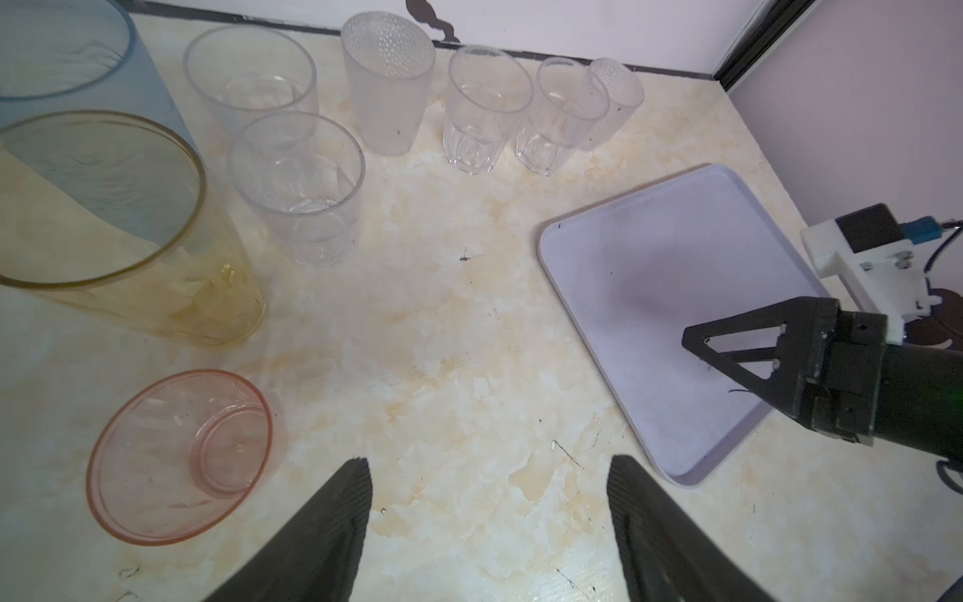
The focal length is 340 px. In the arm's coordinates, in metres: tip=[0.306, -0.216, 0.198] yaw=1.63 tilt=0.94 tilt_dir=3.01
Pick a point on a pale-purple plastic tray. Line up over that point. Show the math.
Pale-purple plastic tray: pixel (677, 256)
Going straight down, the gripper lands at: (420, 469)
Gap right in the picture ≈ 0.298 m
Gap up in the picture ≈ 0.220 m
Picture right, in the arm's axes = (cos(yaw), sin(yaw)) = (cos(1.63), sin(1.63)) = (-0.059, 0.998)
Picture up, in the arm's axes = (-sin(yaw), cos(yaw)) = (-0.998, -0.059)
Move = gap right × picture right + gap up × picture up = 0.298 × (-0.059, 0.998) + 0.220 × (-0.998, -0.059) = (-0.237, 0.284) m
New position = tip + move = (0.306, -0.216) + (-0.237, 0.284) = (0.069, 0.068) m
Length of the move = √((-0.237)² + 0.284²) = 0.370 m
Lined up already (within 0.02 m)? 0.370 ≥ 0.02, so no
